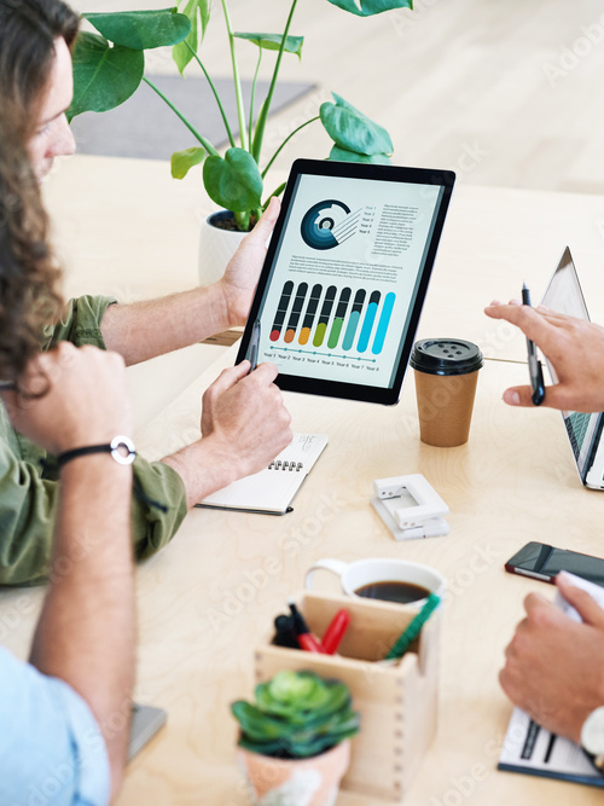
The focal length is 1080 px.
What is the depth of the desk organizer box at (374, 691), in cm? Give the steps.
Endpoints: (347, 597), (347, 790)
Actual span ~ 15.7 cm
Span in the image = 790 - 597 = 193 px
Depth = focal length * actual span / span in the image = 1080 * 15.7 / 193 = 87.9 cm
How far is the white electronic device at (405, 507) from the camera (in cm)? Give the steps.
Endpoints: (374, 507), (448, 507)
Actual span ~ 9.0 cm
Span in the image = 448 - 374 = 74 px
Depth = focal length * actual span / span in the image = 1080 * 9.0 / 74 = 131.4 cm
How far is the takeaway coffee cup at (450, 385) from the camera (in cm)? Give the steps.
Endpoints: (451, 338), (433, 446)
Actual span ~ 14.9 cm
Span in the image = sqrt((451 - 433)**2 + (446 - 338)**2) = 109 px
Depth = focal length * actual span / span in the image = 1080 * 14.9 / 109 = 147.6 cm
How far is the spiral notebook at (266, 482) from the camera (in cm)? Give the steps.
Endpoints: (222, 508), (327, 435)
Actual span ~ 16.5 cm
Span in the image = sqrt((327 - 222)**2 + (508 - 435)**2) = 128 px
Depth = focal length * actual span / span in the image = 1080 * 16.5 / 128 = 139.2 cm
